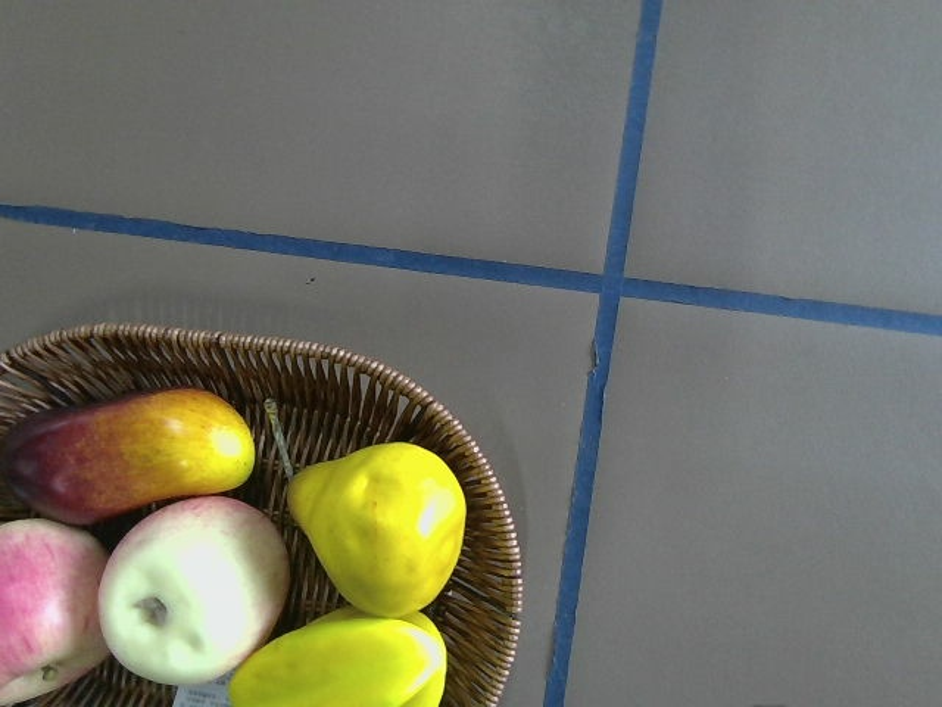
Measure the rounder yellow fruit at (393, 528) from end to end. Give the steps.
Real size ≈ 7.2 cm
Edges: (349, 455), (435, 597)
Apparent size = √((435 − 349)² + (597 − 455)²) = 166 px
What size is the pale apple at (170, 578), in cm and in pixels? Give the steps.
Real size ≈ 7.7 cm
Edges: (113, 550), (271, 629)
Apparent size = √((271 − 113)² + (629 − 550)²) = 177 px
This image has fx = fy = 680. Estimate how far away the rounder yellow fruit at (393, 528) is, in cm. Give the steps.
Depth = focal length × real size ÷ apparent size = 680 × 7.2 ÷ 166 = 29.5 cm
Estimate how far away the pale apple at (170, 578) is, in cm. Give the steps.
Depth = focal length × real size ÷ apparent size = 680 × 7.7 ÷ 177 = 29.6 cm
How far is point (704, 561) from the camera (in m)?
0.346
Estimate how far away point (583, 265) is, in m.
0.353
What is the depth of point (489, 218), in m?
0.358
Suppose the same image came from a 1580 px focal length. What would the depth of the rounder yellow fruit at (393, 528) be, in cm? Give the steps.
Depth = focal length × real size ÷ apparent size = 1580 × 7.2 ÷ 166 = 68.5 cm
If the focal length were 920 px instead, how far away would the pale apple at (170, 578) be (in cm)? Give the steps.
Depth = focal length × real size ÷ apparent size = 920 × 7.7 ÷ 177 = 40.0 cm
